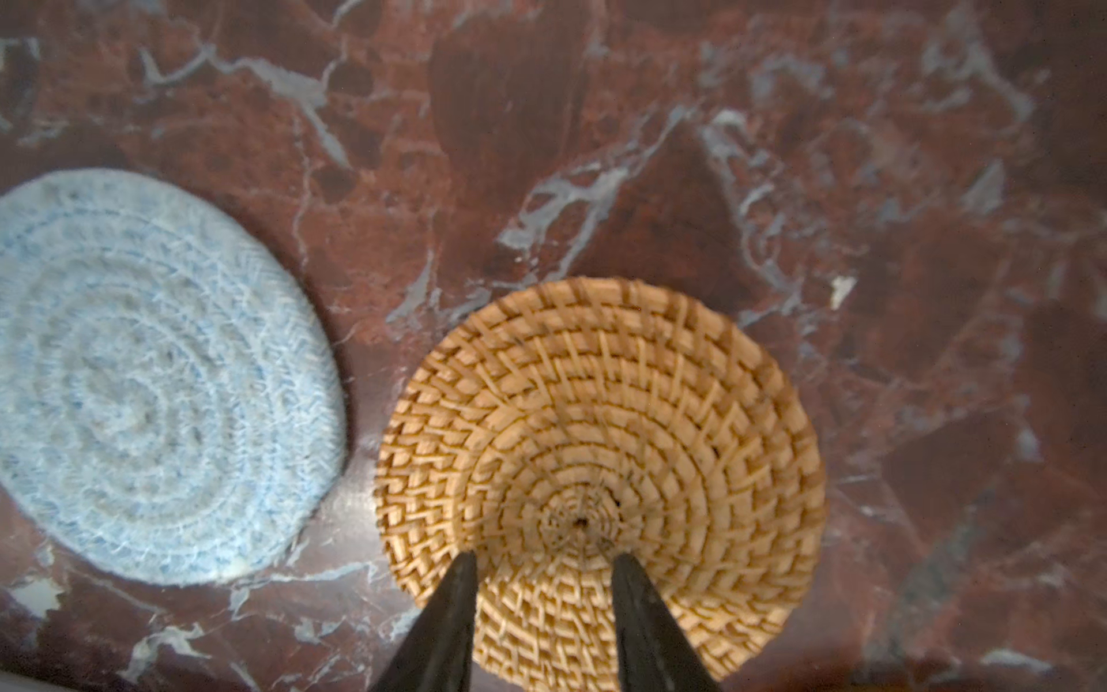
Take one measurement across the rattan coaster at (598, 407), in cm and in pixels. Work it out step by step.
Actual size: about 10.3 cm
Opposite edges: (373, 484), (824, 484)
Size in pixels = 824 - 373 = 451 px
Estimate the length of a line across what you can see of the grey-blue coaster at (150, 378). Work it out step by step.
Actual size: about 10.4 cm
Opposite edges: (173, 185), (173, 585)
Size in pixels = 585 - 185 = 400 px
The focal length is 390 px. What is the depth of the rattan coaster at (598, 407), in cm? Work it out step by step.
Distance from the camera = focal length * actual size / size in pixels = 390 * 10.3 / 451 = 8.9 cm
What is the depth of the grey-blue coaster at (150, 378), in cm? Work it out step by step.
Distance from the camera = focal length * actual size / size in pixels = 390 * 10.4 / 400 = 10.1 cm
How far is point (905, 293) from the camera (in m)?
0.081
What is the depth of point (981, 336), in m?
0.081
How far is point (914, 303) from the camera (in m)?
0.081
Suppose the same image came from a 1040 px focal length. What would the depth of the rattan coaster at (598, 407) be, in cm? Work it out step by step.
Distance from the camera = focal length * actual size / size in pixels = 1040 * 10.3 / 451 = 23.8 cm
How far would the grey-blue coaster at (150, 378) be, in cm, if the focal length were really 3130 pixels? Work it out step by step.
Distance from the camera = focal length * actual size / size in pixels = 3130 * 10.4 / 400 = 81.4 cm
